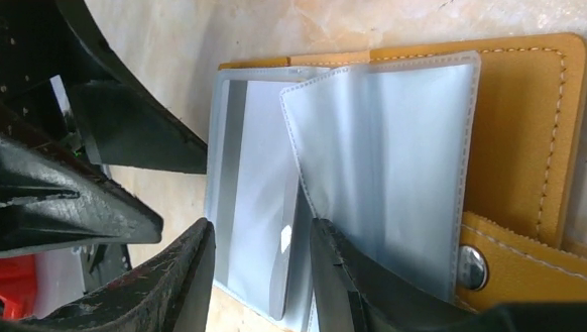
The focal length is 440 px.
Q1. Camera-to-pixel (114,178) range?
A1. About 37.0cm from the camera.

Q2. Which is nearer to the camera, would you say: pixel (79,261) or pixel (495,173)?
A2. Pixel (495,173) is closer.

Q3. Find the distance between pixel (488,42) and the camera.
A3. Roughly 10.6cm.

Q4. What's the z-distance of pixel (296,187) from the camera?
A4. Pixel (296,187) sits about 15.1cm away.

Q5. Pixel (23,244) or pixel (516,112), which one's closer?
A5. Pixel (516,112), I think.

